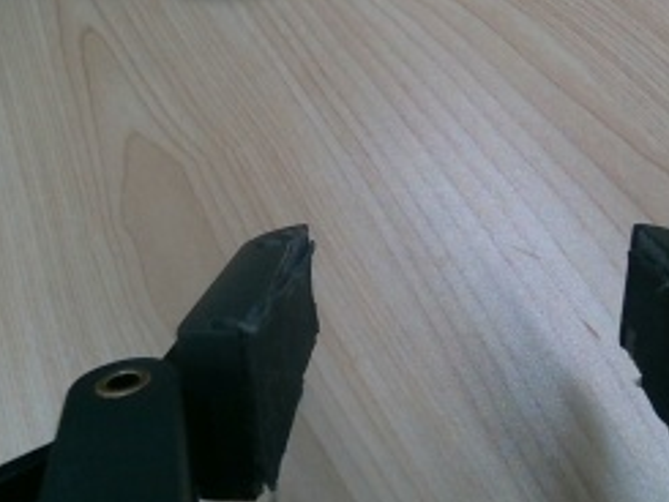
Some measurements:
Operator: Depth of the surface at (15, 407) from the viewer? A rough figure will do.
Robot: Its depth is about 17 cm.
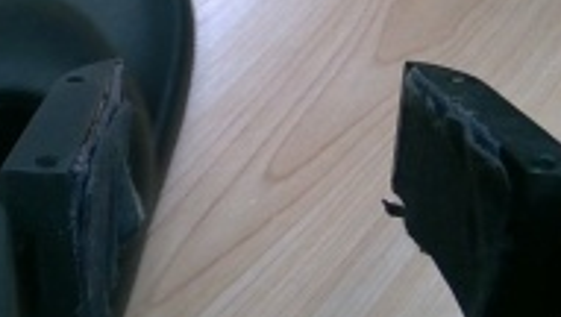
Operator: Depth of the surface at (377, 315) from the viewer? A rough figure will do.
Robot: Its depth is about 19 cm.
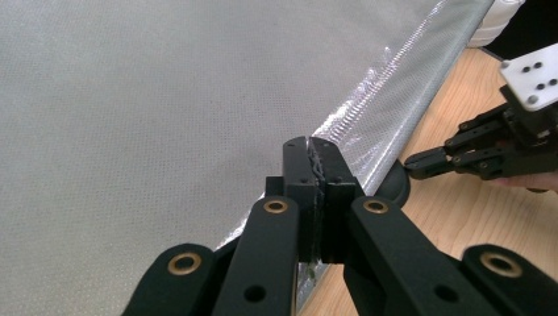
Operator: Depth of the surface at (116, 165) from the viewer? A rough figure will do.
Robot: Its depth is about 12 cm.
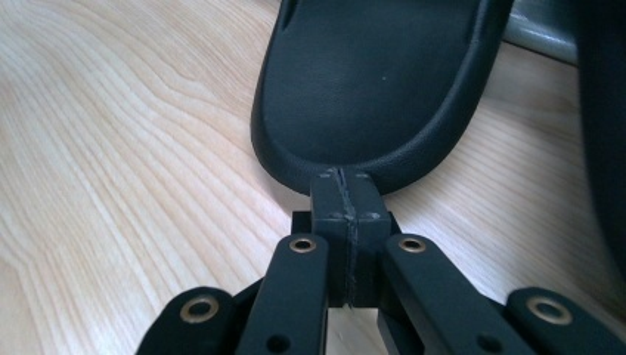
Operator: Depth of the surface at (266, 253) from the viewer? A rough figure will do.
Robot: Its depth is about 12 cm.
